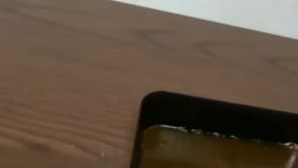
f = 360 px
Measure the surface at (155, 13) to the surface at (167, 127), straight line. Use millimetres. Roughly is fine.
Approximately 270 millimetres.

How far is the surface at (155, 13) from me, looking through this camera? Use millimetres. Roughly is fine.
Approximately 575 millimetres.

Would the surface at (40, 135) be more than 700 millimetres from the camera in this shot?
No.

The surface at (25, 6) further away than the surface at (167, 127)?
Yes.

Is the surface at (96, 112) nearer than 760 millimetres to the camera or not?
Yes.

